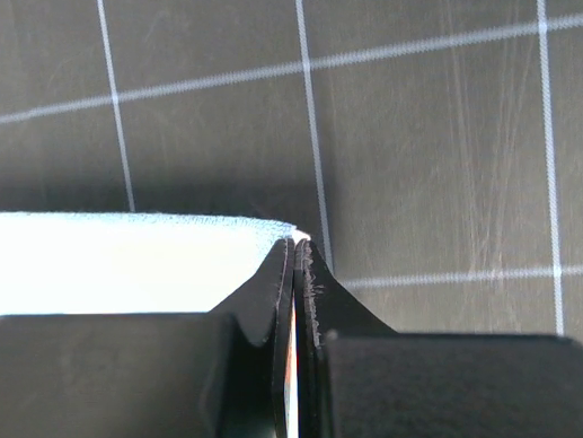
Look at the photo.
[request] Checking: how far is the spot at (258, 434) from my camera right now in millimeters? No need to be exact.
[reply] 61 mm
[request] Checking: how far is the spot at (97, 33) from my camera right now in millimeters? No need to be exact.
[reply] 230 mm
[request] Checking: how far is the spot at (521, 78) from my camera right now in millimeters? No need to be exact.
[reply] 188 mm
[request] Checking: how far is the spot at (337, 24) from my camera right now in millimeters? No need to be exact.
[reply] 202 mm
